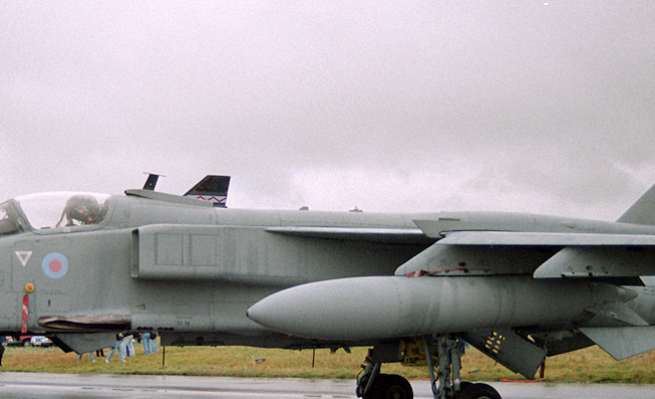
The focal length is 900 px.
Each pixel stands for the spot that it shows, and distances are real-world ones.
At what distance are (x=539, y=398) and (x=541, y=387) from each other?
3422 mm

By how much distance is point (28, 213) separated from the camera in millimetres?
10933

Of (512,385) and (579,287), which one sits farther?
(512,385)

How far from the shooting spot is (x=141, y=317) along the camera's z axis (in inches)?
439

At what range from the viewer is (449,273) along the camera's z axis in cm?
1154

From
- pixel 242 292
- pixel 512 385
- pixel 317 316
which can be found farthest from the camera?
pixel 512 385

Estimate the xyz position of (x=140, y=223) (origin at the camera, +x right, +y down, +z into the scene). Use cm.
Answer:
(-244, 31, 1159)

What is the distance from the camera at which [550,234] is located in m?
11.7

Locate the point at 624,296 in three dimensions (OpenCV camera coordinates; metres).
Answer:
(4.04, 1.34, 12.64)

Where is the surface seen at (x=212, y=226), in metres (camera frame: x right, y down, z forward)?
(-1.50, 0.35, 11.59)

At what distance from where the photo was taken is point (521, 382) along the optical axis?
23.0 meters

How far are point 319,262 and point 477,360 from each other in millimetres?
22984

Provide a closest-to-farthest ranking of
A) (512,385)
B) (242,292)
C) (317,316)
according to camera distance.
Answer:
(317,316)
(242,292)
(512,385)

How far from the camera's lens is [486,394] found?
12.2 meters

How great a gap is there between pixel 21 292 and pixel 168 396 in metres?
8.90

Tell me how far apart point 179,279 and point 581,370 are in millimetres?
16113

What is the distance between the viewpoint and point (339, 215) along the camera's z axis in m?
12.9

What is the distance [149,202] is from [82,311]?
72.0 inches

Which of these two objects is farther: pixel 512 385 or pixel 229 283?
pixel 512 385

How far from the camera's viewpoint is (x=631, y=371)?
892 inches

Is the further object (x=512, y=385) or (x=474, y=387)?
(x=512, y=385)

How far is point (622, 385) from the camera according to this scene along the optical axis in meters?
20.9

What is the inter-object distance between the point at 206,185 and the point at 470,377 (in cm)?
1070
